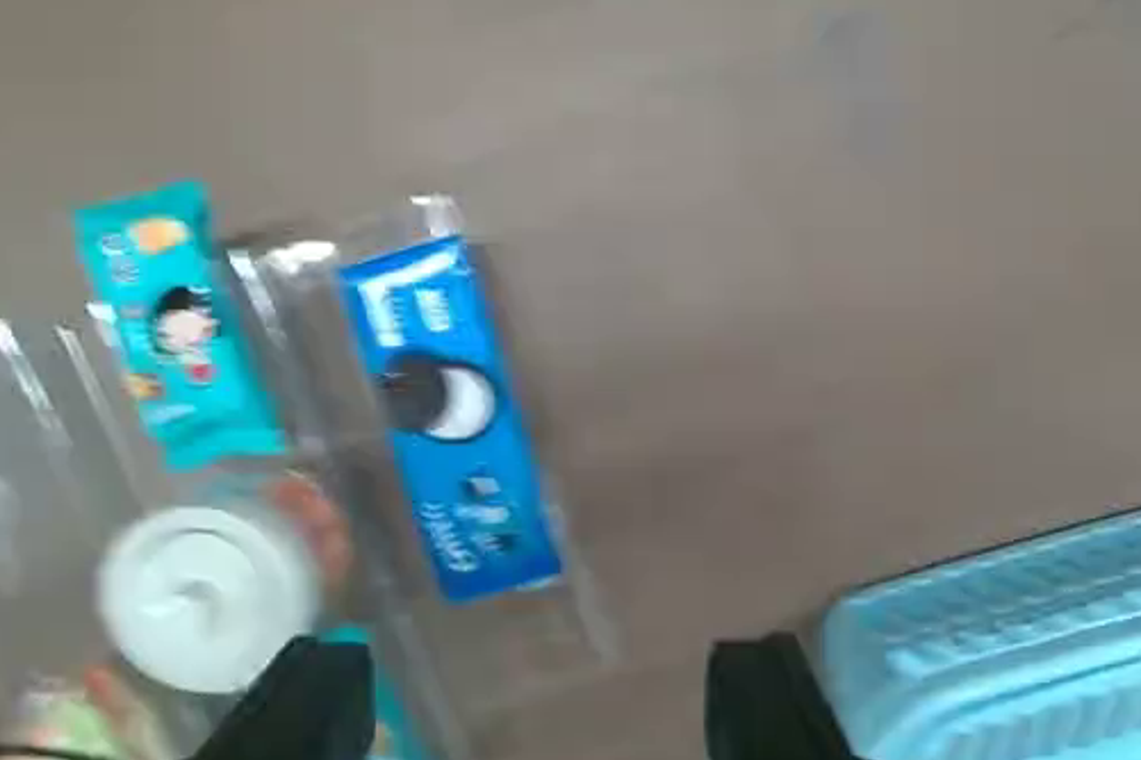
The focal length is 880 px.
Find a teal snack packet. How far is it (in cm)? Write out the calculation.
Pixel: (146, 246)
Endpoints: (134, 198), (219, 458)
Span in the image = sqrt((219 - 134)^2 + (458 - 198)^2) = 274 px
Real span ≈ 11.8 cm
Depth = focal length * real span / span in the image = 880 * 11.8 / 274 = 37.9 cm
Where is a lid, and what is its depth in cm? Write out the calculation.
Pixel: (208, 588)
Endpoints: (128, 659), (283, 522)
Span in the image = sqrt((283 - 128)^2 + (659 - 522)^2) = 207 px
Real span ≈ 8.1 cm
Depth = focal length * real span / span in the image = 880 * 8.1 / 207 = 34.4 cm
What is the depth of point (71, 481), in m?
0.514
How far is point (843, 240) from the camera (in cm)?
50.2
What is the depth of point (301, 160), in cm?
48.8
